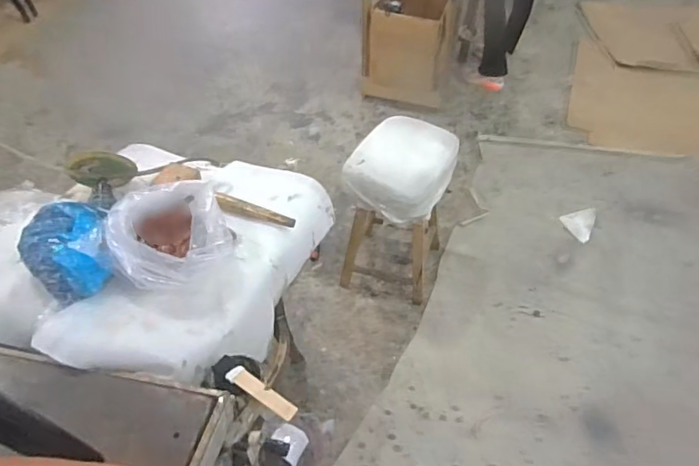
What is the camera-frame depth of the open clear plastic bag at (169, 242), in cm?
88.3
